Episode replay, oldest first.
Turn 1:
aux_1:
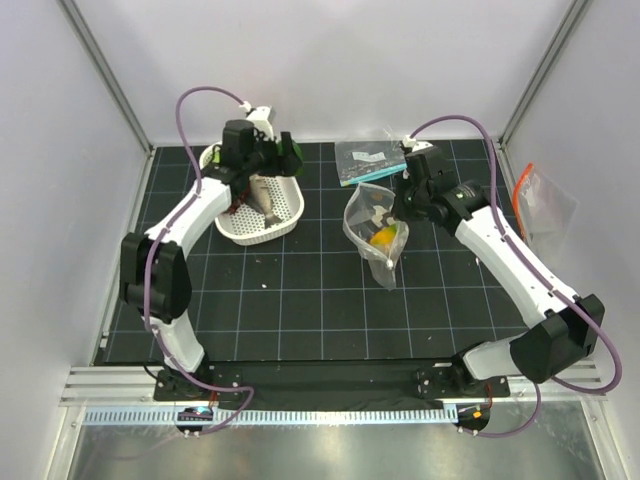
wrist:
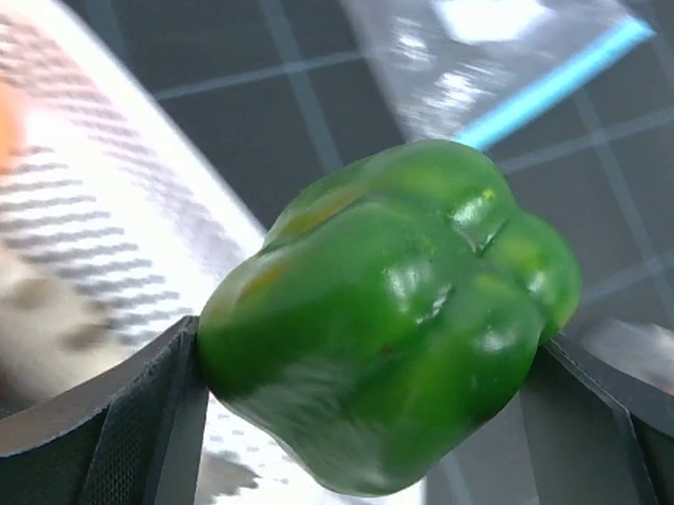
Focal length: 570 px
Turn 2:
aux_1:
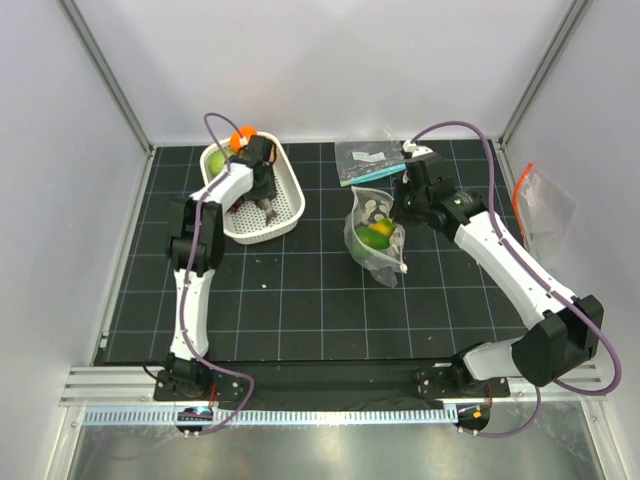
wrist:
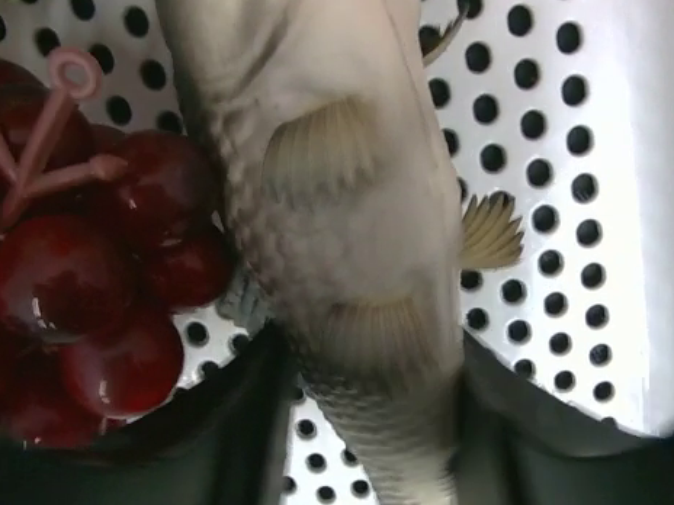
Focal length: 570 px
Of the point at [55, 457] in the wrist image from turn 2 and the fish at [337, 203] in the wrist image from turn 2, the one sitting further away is the fish at [337, 203] in the wrist image from turn 2.
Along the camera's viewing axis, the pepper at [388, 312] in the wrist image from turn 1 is 3.8 in out.
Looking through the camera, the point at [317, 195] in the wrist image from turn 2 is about 4.0 in away.
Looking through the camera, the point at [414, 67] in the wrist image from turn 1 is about 15.2 in away.
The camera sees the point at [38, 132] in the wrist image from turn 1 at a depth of 13.1 in.
